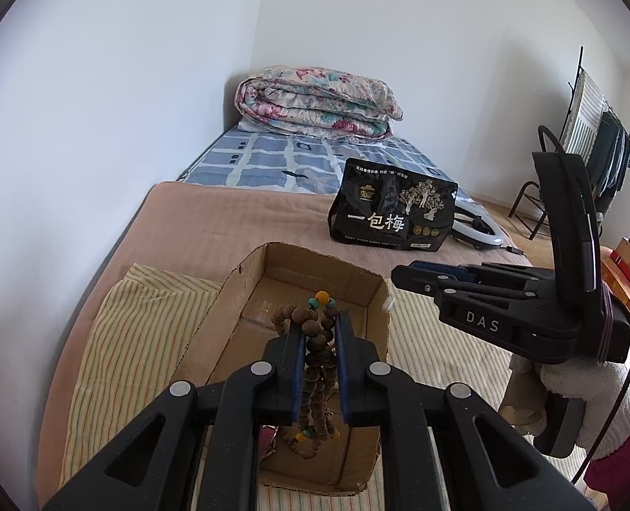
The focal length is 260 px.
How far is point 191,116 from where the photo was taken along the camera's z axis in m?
0.623

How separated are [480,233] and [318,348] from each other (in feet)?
1.900

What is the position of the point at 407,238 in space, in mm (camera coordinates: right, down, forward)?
(173, -32, 472)

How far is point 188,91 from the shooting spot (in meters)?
0.552

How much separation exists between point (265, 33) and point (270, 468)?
1728 mm

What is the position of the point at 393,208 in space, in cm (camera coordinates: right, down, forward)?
(14.0, -8.5, 45.2)

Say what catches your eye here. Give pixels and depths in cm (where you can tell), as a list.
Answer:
- cardboard box (229, 306): 27.5 cm
- striped cloth (139, 323): 26.2 cm
- wooden bead strand (315, 361)

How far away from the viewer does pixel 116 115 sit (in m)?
0.288

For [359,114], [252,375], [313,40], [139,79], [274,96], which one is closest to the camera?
[252,375]

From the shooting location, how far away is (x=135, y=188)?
0.415m

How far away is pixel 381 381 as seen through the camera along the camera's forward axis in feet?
0.236

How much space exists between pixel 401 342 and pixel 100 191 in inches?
19.68

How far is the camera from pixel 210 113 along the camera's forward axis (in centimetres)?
78.9

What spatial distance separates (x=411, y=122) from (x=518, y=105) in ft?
3.254

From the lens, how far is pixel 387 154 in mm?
1076

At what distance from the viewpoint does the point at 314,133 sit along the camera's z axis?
106.7cm

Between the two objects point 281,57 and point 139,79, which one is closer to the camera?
point 139,79

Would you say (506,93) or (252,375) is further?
(506,93)
